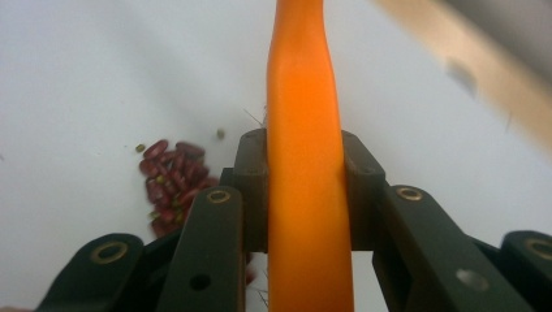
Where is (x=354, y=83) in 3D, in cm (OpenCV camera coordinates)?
(6.4, -5.8, 22.7)

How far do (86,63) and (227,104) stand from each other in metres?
0.09

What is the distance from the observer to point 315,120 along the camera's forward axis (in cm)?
7.5

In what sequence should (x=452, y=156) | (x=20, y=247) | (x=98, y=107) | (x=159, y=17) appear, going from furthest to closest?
(x=452, y=156), (x=159, y=17), (x=98, y=107), (x=20, y=247)

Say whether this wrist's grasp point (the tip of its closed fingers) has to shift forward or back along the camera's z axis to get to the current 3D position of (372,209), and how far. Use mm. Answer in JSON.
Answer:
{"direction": "back", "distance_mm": 36}

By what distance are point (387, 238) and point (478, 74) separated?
313 millimetres

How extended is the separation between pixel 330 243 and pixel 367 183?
1.9 cm

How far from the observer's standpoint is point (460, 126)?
0.787 feet

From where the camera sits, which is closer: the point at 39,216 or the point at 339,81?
the point at 39,216

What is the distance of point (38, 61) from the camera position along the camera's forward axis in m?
0.17

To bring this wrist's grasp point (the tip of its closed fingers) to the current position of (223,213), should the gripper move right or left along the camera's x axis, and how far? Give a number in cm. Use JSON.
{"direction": "left", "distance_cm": 2.1}

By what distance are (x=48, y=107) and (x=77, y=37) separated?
52 mm

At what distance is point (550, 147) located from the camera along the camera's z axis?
28.2 cm

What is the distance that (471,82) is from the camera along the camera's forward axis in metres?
0.29

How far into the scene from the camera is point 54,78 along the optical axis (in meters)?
0.17

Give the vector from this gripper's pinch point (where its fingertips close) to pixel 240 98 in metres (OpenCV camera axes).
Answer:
(-0.033, -0.047, 0.085)

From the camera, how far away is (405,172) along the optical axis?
21.0 centimetres

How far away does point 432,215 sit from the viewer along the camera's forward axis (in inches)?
2.48

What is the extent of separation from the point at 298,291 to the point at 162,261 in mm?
33

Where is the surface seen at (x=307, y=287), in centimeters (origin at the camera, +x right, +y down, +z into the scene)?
(0.8, 3.3, 7.0)

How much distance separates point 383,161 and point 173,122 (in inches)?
5.88

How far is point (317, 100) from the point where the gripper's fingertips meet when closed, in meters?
0.04

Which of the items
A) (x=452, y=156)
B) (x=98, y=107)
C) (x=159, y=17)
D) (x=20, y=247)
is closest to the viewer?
(x=20, y=247)

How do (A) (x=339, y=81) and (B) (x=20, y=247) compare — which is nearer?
(B) (x=20, y=247)

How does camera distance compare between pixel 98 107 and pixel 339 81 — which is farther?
pixel 339 81

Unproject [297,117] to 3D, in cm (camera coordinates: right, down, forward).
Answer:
(0.6, -1.0, 7.5)

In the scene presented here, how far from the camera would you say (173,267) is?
5.0 cm
